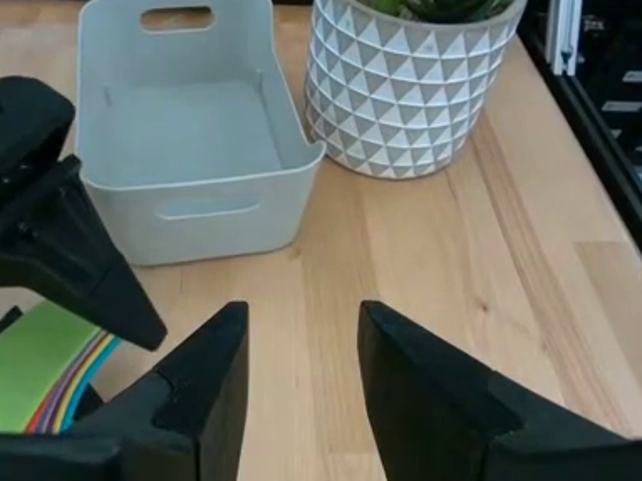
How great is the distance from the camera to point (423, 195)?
407 millimetres

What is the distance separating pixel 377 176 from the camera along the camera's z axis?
406 millimetres

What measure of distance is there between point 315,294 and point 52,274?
0.185 m

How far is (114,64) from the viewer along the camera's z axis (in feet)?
1.326

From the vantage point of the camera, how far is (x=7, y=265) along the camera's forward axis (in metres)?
0.173

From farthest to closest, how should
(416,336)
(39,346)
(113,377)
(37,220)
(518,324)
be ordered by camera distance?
(518,324)
(113,377)
(39,346)
(37,220)
(416,336)

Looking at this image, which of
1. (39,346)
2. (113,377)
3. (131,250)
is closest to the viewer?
(39,346)

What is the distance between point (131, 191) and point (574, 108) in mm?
390

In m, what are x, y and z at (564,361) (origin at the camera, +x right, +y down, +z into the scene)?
(0.140, 0.070, 0.339)

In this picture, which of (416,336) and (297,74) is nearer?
(416,336)

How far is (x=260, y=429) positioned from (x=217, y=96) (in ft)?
0.895

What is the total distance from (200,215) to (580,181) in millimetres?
299

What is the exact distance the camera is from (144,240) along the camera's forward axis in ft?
1.006

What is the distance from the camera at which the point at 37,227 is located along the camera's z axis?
0.182 meters

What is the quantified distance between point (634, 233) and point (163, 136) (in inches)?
13.76

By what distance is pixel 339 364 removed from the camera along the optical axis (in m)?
0.315

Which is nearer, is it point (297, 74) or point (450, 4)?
point (450, 4)

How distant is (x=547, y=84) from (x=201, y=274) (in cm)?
37.1

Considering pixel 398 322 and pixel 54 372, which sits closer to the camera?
pixel 398 322

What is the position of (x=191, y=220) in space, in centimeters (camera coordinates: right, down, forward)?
(-7.4, -1.1, 30.1)

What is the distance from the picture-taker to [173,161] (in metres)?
0.389

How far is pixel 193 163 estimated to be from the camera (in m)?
0.391

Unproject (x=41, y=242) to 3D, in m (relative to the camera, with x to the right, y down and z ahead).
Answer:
(-0.100, 0.001, 0.182)
